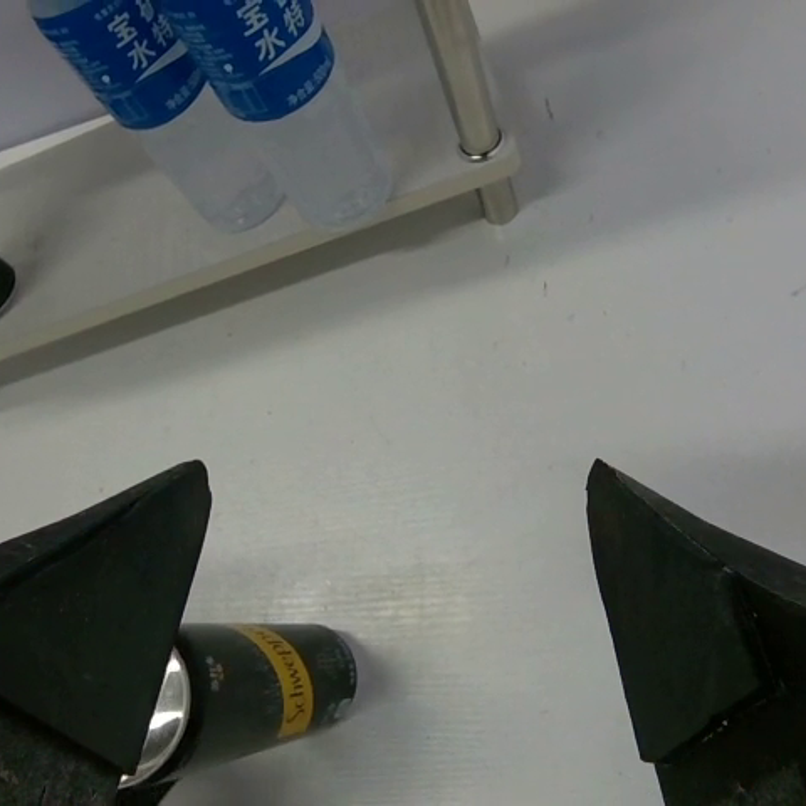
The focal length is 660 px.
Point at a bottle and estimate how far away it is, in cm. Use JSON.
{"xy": [264, 51], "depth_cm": 30.4}
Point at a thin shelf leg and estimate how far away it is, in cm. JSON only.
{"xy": [450, 29], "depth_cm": 33.5}
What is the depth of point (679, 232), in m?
0.419
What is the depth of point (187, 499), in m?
0.137
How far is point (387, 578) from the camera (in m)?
0.384
